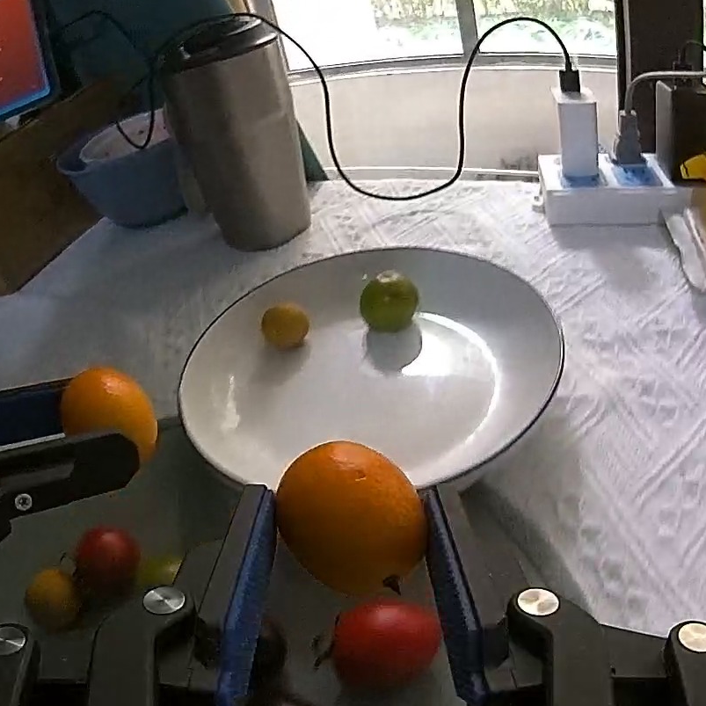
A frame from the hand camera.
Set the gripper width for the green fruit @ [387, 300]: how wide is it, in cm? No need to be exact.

Around 3 centimetres, I'd say.

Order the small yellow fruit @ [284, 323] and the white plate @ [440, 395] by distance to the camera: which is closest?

The white plate is the nearer one.

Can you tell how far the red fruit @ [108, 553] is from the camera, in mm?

Somewhere near 193 millimetres.

